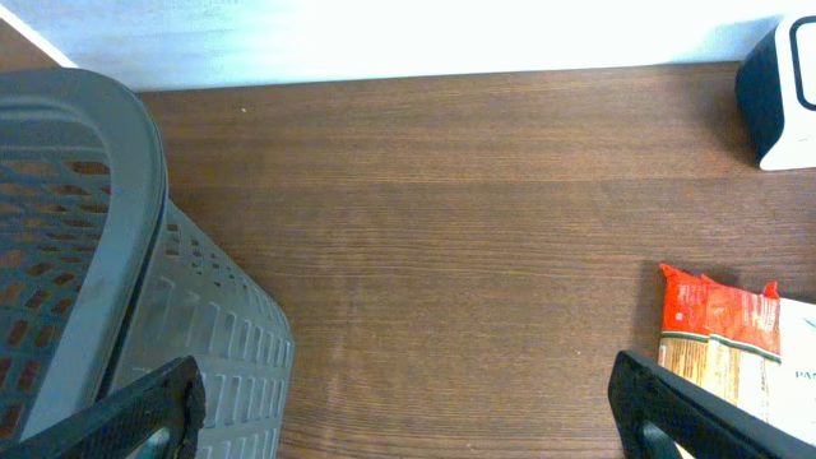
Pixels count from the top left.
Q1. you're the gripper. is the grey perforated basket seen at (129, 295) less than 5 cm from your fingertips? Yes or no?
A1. no

